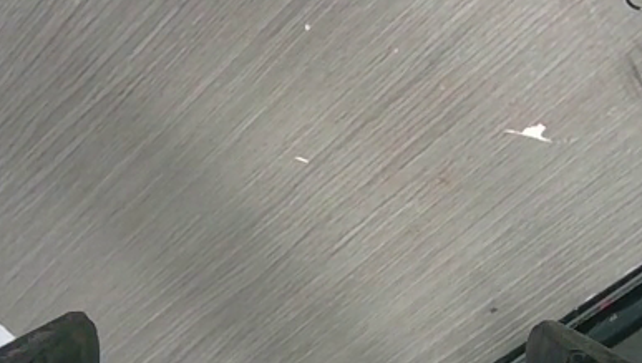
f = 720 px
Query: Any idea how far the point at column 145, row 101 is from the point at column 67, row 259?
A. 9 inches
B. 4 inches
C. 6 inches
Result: B. 4 inches
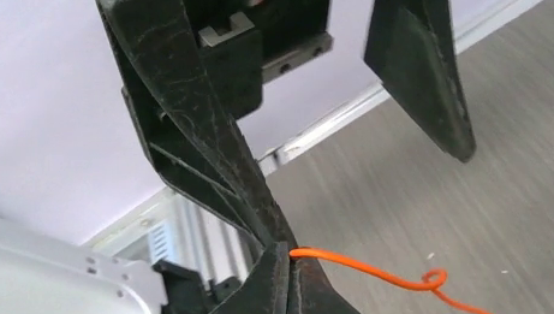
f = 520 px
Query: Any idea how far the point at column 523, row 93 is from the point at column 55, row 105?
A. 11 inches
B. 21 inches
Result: B. 21 inches
